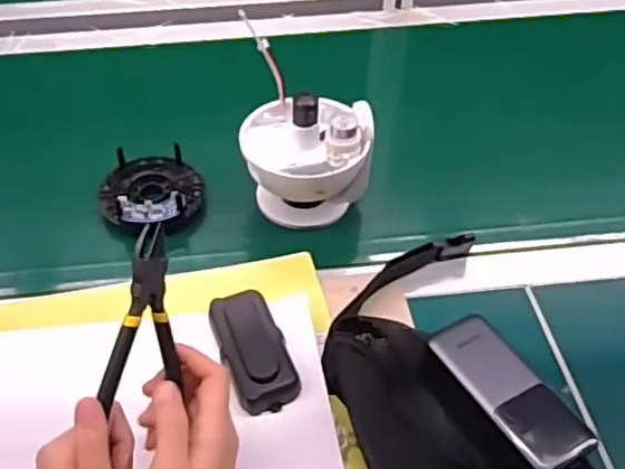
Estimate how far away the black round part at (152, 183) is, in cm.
65.3
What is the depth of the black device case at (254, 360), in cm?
53.6
